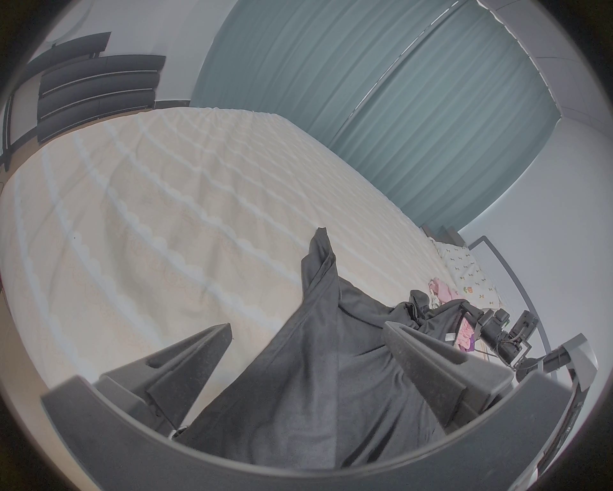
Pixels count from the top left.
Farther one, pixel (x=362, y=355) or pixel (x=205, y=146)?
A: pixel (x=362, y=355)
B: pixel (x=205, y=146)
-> B: pixel (x=205, y=146)
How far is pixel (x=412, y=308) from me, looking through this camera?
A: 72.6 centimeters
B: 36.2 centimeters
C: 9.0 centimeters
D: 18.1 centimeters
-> B: 36.2 centimeters
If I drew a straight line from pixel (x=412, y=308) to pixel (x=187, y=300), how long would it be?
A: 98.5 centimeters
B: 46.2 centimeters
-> B: 46.2 centimeters
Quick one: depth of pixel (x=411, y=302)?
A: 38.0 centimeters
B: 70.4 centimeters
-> A: 38.0 centimeters
